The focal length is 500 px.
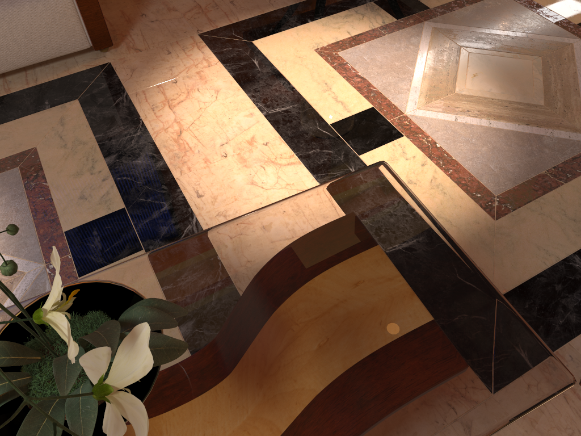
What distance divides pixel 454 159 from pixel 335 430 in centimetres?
143

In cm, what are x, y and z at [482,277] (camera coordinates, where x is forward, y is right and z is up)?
(119, 45, -19)

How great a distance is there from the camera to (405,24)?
2818 mm

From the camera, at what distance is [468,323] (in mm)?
1111

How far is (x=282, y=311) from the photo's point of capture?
3.76ft

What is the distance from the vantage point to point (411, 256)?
123cm

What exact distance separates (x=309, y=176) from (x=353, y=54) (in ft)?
2.97

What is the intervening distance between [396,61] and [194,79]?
104cm

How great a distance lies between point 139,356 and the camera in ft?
2.14

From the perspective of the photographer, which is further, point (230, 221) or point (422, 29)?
point (422, 29)

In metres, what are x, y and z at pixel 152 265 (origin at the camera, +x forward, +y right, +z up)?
(1.24, -0.34, -0.17)

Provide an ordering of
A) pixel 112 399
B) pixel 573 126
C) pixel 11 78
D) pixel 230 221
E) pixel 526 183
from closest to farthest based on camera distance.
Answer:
pixel 112 399 → pixel 230 221 → pixel 526 183 → pixel 573 126 → pixel 11 78

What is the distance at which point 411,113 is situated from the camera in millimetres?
2322

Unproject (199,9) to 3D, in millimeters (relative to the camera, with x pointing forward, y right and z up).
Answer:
(3004, -544, 1126)

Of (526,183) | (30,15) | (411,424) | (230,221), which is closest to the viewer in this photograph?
(411,424)

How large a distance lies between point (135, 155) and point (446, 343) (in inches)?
62.5

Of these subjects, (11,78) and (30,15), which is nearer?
(30,15)

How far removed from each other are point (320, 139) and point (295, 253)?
3.49 feet

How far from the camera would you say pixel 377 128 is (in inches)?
89.2

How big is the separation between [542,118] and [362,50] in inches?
37.6

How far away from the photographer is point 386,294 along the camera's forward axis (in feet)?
3.82

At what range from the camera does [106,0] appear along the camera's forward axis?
3.11 metres

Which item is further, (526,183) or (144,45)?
(144,45)
